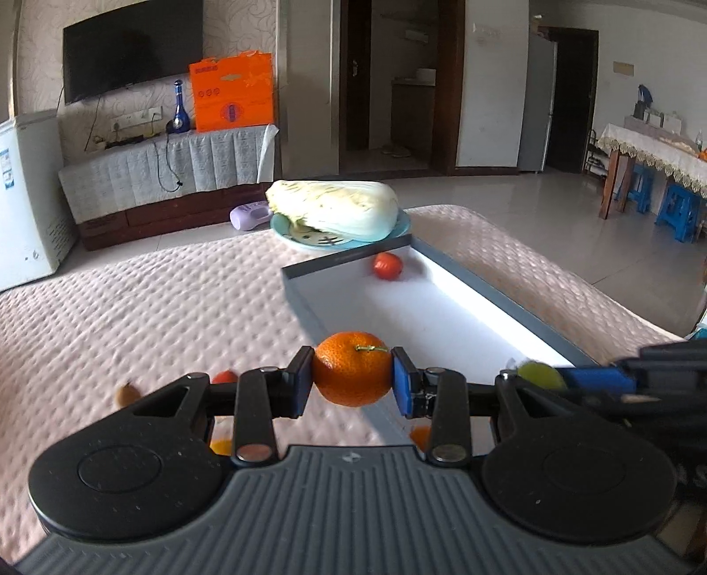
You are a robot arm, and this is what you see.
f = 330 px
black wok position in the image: Not in this picture.
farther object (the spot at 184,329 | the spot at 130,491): The spot at 184,329.
